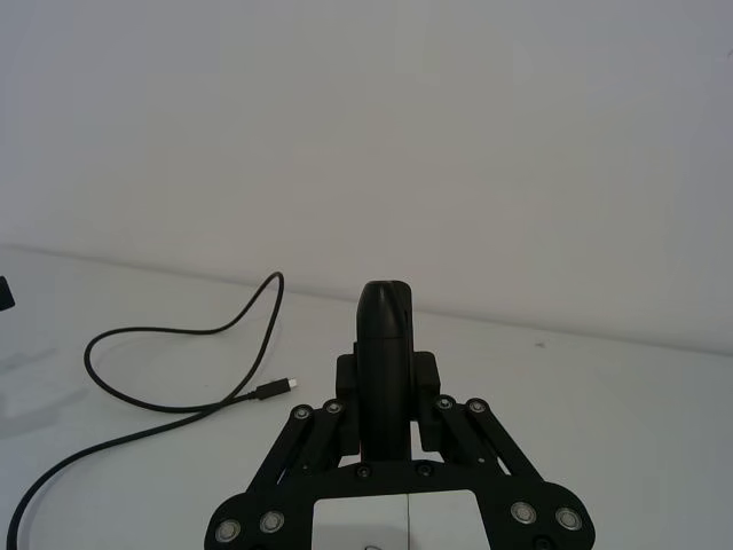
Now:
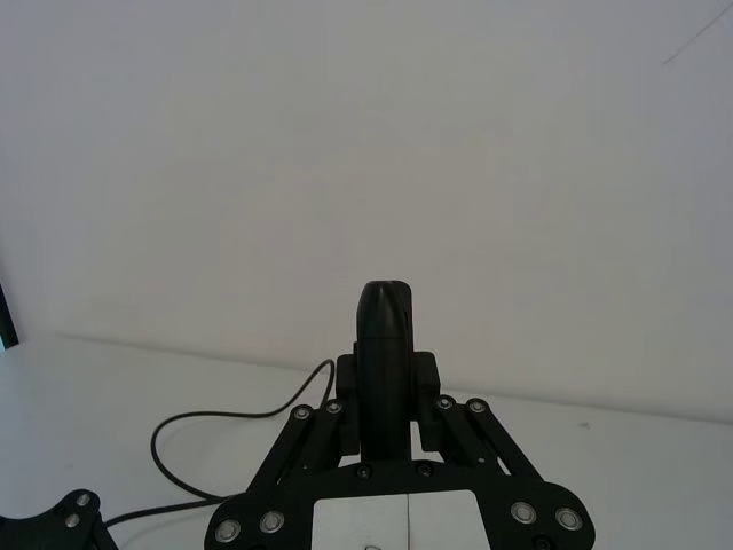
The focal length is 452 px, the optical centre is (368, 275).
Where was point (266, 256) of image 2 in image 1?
[214, 164]
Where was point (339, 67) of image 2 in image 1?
out of view
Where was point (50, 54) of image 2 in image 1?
out of view
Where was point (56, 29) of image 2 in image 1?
out of view
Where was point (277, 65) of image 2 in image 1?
out of view
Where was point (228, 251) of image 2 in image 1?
[172, 158]
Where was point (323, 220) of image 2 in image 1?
[277, 125]
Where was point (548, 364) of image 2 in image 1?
[505, 287]
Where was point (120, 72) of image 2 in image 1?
out of view
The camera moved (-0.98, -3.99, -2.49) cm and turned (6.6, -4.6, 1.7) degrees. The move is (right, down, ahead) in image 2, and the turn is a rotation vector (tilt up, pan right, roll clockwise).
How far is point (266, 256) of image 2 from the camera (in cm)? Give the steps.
Match in image 1: (214, 164)
Lens distortion: small
With the camera's turn undone = (214, 164) rotated by (-6.6, 4.6, -1.7) degrees = (254, 224)
Shift in y = 224 − 256 = -32 px
Pixels from centre = 224 − 275 = -51 px
Depth = (focal length × move down − pixels from centre × move ahead) ÷ shift = (452 × (-3.99) − (-51) × (-2.49)) ÷ (-32) = (-1803.48 − 126.99) ÷ (-32) = -1930.47 ÷ (-32) = 60.3 cm
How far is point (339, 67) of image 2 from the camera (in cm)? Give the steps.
Match in image 1: out of view, so can't triangulate
Estimated depth ≈ 49.0 cm
